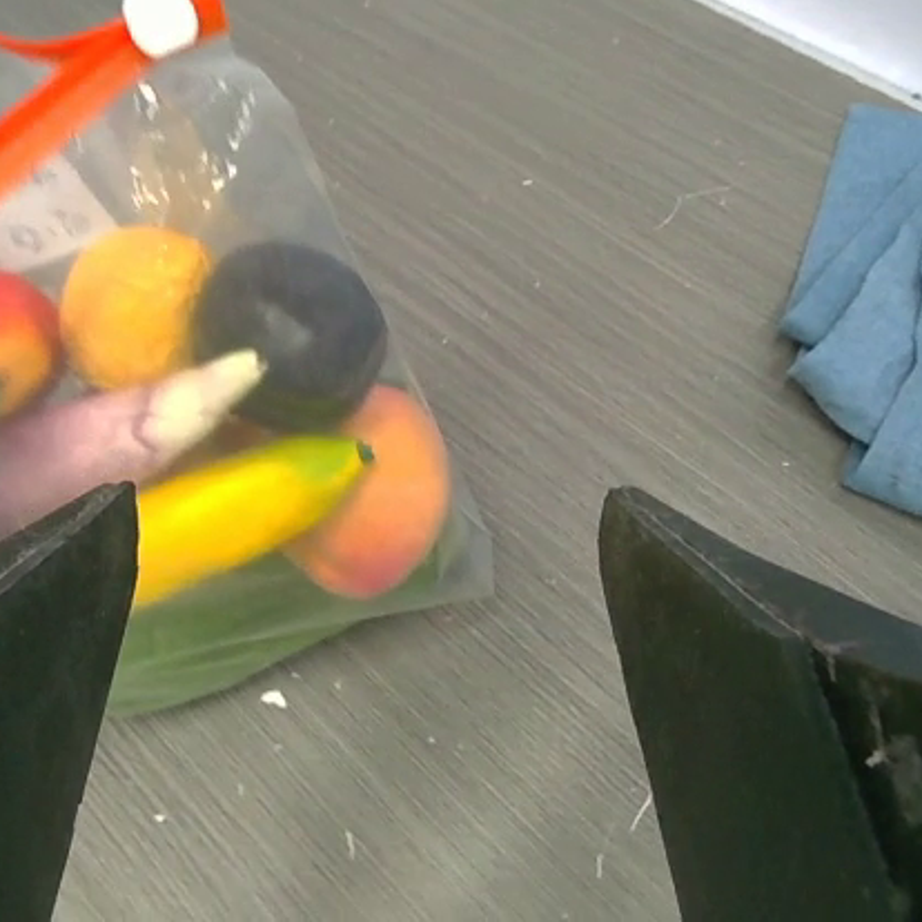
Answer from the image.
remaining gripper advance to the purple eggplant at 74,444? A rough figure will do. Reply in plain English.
The fingertips would come level with the purple eggplant at 74,444 after a forward move of 6 centimeters.
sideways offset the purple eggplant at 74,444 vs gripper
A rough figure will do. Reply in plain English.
The left/right gap between the gripper fingers and the purple eggplant at 74,444 measures 8 centimeters to the left.
